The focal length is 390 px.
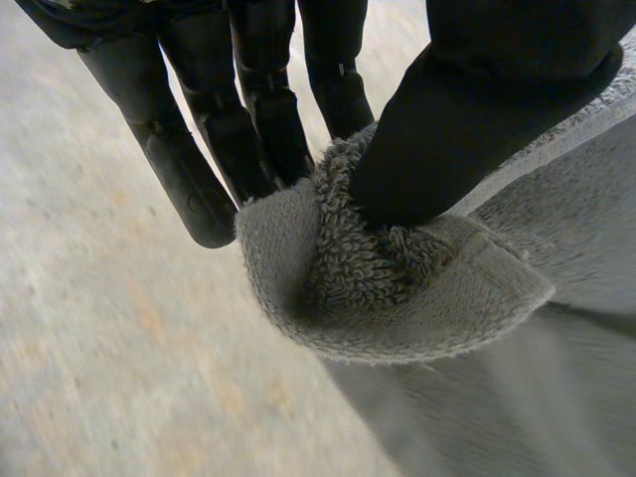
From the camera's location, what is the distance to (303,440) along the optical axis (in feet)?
2.01

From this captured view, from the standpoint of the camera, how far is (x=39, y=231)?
53.7 centimetres

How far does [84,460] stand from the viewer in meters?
0.53

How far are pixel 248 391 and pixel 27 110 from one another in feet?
1.69

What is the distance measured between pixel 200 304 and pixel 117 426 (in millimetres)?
200

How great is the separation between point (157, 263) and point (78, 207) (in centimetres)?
13.5

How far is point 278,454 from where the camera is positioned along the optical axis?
60.2 cm

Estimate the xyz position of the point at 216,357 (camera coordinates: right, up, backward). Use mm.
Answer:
(-155, -174, -587)

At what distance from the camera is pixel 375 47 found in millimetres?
715

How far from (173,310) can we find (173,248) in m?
0.09

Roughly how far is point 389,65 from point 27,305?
0.70m

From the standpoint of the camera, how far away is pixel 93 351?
1.781 ft

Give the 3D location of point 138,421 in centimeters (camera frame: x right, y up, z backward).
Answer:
(-25.7, -25.7, -55.1)

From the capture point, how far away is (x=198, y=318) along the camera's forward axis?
584 millimetres

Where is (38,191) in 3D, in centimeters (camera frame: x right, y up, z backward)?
(-39.3, 7.1, -54.1)

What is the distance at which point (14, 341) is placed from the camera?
51.8 centimetres

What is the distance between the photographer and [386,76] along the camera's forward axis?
0.72 m

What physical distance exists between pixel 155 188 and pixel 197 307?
190mm
